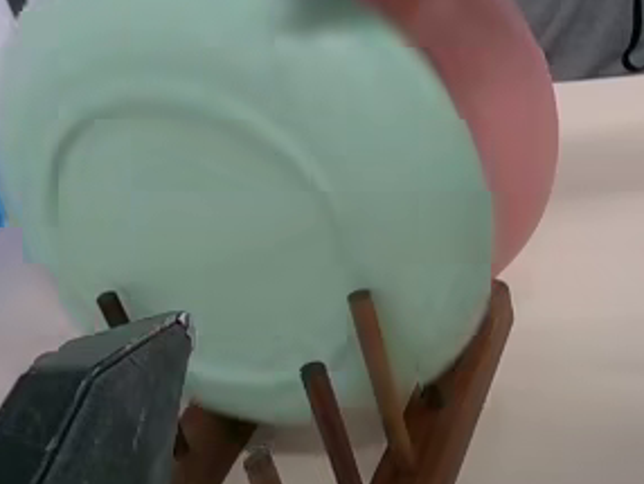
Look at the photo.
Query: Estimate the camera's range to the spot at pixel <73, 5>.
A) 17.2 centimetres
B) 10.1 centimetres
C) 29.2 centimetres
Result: C
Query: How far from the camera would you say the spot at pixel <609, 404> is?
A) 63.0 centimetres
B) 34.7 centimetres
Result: B
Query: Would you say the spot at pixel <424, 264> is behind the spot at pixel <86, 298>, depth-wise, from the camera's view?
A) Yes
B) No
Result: B
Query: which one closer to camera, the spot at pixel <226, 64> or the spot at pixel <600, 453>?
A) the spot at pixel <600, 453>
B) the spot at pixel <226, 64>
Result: B
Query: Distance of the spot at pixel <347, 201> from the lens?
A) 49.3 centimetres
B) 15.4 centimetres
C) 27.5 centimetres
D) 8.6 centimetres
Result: C
